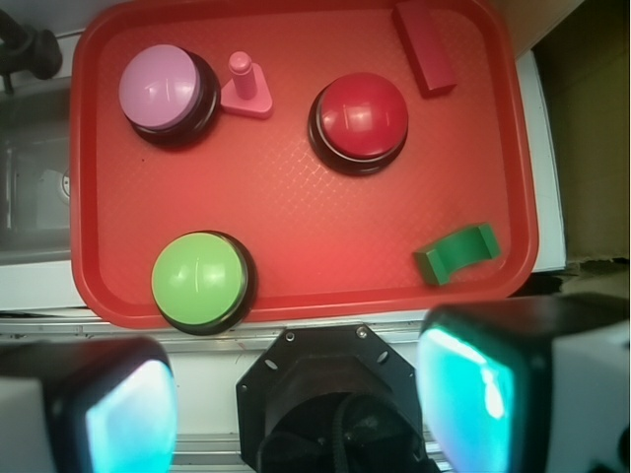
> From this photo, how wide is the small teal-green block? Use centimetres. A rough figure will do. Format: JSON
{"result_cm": 3}
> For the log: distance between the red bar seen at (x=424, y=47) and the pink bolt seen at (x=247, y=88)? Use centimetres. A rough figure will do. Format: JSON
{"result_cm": 17}
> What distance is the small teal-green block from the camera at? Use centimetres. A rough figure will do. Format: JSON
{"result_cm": 27}
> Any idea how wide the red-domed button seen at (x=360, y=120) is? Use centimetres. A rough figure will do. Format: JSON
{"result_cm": 7}
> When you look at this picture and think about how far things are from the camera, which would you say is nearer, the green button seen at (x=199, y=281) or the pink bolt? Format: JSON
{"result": "green button"}
